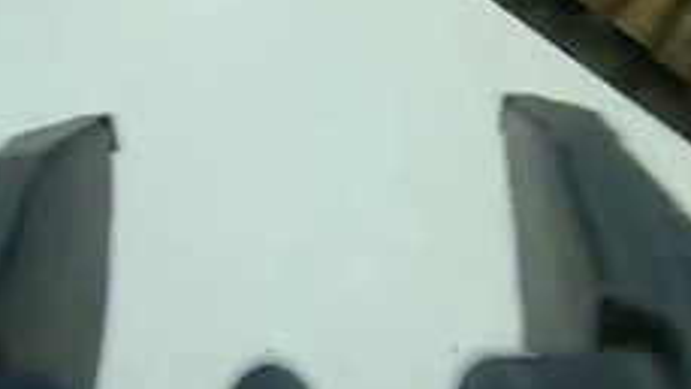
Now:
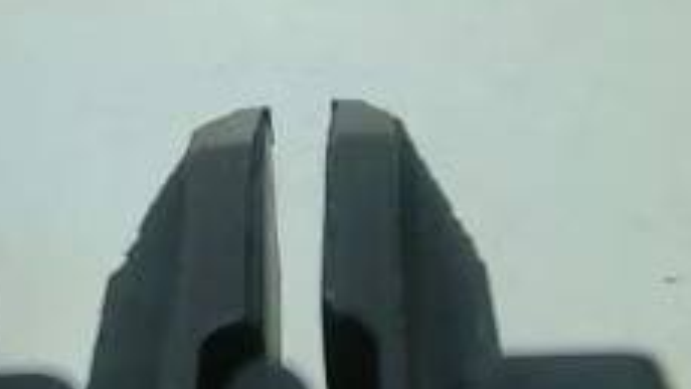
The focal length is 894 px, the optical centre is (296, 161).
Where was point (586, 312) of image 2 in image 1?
out of view
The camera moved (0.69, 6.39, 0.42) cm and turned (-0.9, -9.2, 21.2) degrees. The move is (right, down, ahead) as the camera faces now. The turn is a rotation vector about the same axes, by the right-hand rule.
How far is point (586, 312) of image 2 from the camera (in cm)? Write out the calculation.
In image 1: out of view, so can't triangulate
Depth by eye ≈ 22.5 cm
